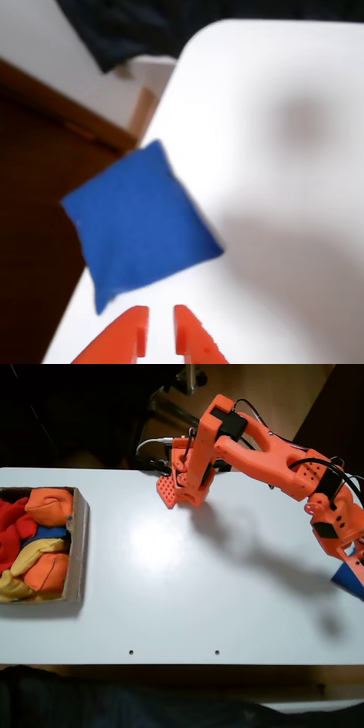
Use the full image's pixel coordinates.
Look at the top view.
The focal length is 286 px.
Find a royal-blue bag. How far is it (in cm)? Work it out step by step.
Location: (136, 223)
Endpoints: (105, 170), (159, 280)
Apparent size = sqrt((159 - 105)**2 + (280 - 170)**2) = 123 px
Real size ~ 8.9 cm
Distance from the camera = focal length * real size / apparent size = 286 * 8.9 / 123 = 20.7 cm
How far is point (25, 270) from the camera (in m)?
0.499
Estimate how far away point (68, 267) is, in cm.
57.9
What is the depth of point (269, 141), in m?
0.172
